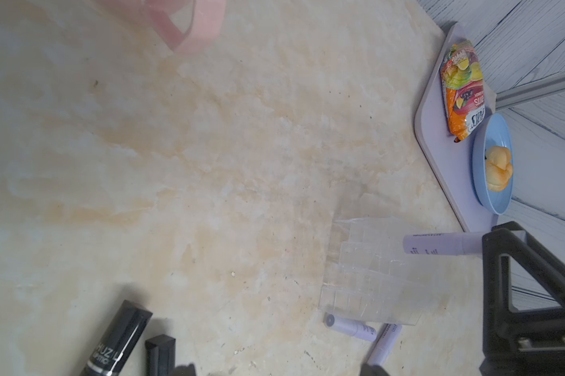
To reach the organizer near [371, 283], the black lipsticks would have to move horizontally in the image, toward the right.
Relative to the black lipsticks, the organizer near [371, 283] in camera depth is farther.
